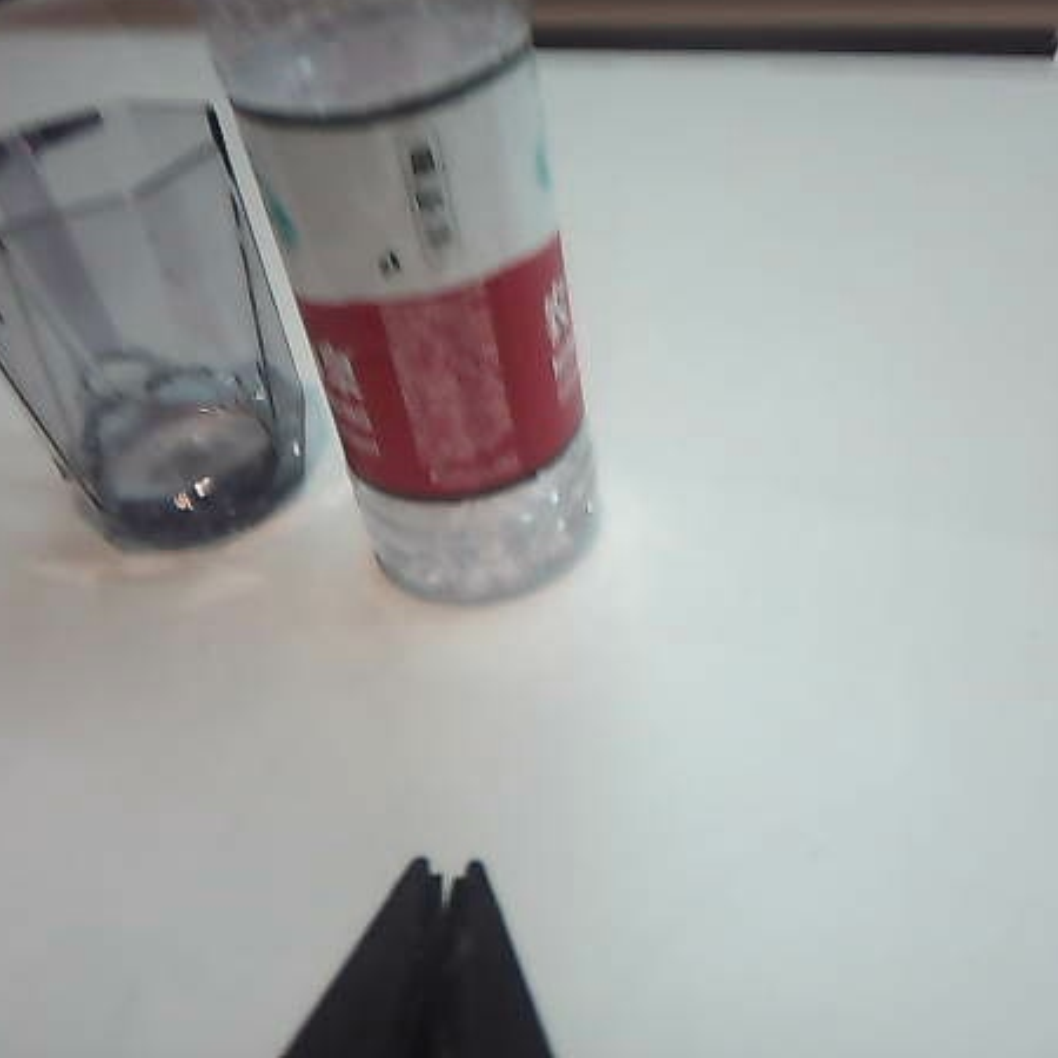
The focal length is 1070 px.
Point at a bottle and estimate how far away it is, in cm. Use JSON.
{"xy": [372, 48], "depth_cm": 18.9}
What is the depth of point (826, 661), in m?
0.244
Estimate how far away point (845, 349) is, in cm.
34.2
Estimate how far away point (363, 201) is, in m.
0.206
